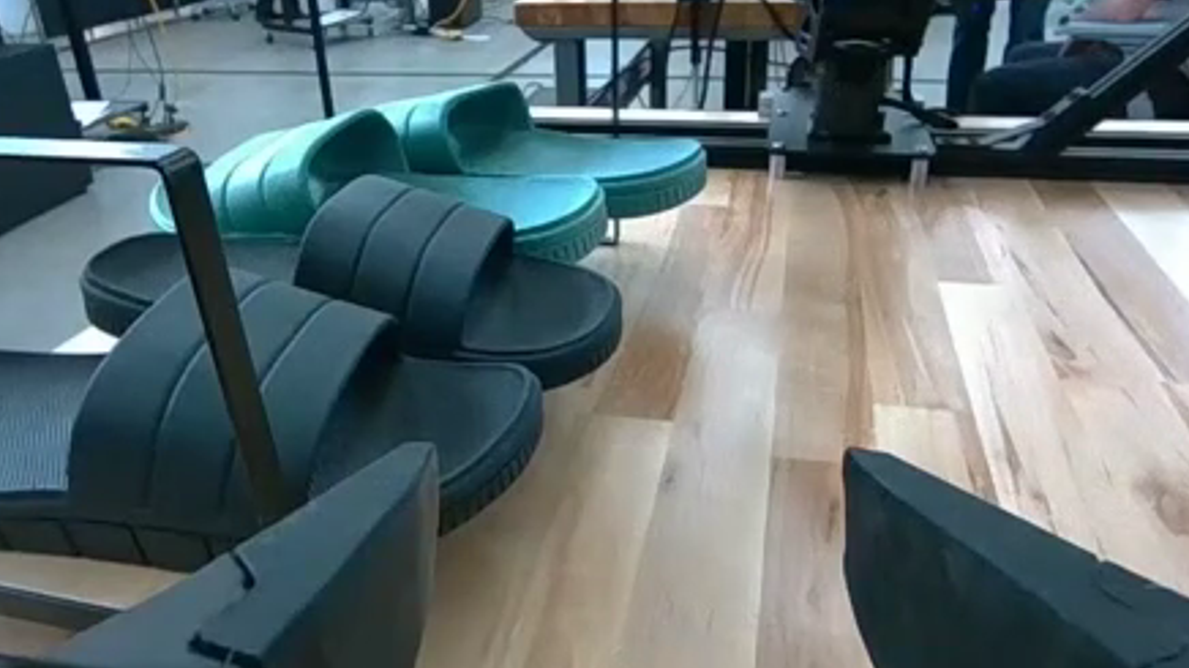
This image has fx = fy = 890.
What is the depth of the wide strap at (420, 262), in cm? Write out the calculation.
True size ≈ 6.9 cm
Endpoints: (323, 208), (473, 292)
Apparent size = √((473 − 323)² + (292 − 208)²) = 172 px
Distance = focal length × true size / apparent size = 890 × 6.9 / 172 = 35.7 cm
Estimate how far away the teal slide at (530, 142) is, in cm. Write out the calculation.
True size ≈ 19.0 cm
Endpoints: (380, 107), (701, 183)
Apparent size = √((701 − 380)² + (183 − 107)²) = 330 px
Distance = focal length × true size / apparent size = 890 × 19.0 / 330 = 51.2 cm
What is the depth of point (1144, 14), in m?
2.08
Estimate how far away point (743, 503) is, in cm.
35.0
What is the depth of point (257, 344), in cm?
26.5
